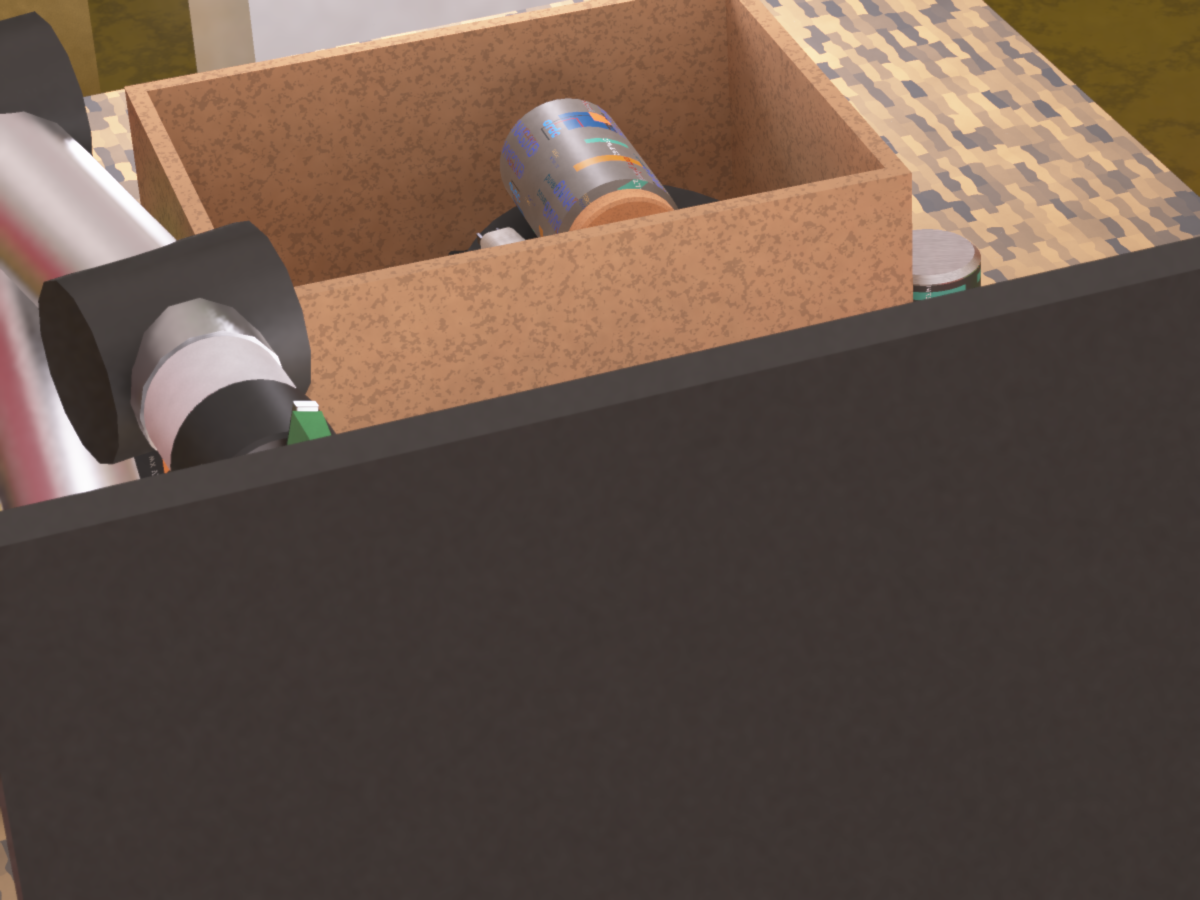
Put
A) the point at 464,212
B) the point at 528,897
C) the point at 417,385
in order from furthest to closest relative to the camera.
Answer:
the point at 464,212 > the point at 417,385 > the point at 528,897

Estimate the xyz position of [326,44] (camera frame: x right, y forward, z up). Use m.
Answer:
(-0.271, 3.512, 0.402)

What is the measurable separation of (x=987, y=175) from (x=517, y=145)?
464 millimetres

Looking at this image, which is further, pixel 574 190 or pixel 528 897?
pixel 574 190

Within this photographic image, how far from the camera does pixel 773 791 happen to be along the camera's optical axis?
1230 mm

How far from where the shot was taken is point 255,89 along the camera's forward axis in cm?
220.0

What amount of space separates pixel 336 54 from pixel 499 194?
0.502 feet

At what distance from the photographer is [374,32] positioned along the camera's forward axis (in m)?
3.524

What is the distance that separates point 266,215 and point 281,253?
3.0 cm

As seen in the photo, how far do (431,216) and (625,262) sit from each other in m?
0.310

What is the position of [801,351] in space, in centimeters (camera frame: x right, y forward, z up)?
(6.5, 114.9, 3.2)

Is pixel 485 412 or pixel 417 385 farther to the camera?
pixel 417 385

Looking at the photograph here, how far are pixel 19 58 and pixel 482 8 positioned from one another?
177.3cm

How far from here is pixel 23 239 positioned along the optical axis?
5.782 feet

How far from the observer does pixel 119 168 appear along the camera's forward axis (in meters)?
2.575

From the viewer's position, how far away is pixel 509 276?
1.984m

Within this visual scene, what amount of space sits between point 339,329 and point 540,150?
0.230 metres

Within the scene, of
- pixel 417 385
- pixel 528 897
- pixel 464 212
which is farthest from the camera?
pixel 464 212

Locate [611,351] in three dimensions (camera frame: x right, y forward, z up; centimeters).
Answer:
(0.7, 203.0, 5.6)

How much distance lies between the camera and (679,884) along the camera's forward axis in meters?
1.236

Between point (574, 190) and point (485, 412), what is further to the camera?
point (574, 190)

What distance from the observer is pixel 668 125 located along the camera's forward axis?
7.560 ft

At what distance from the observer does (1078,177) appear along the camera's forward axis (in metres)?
2.483
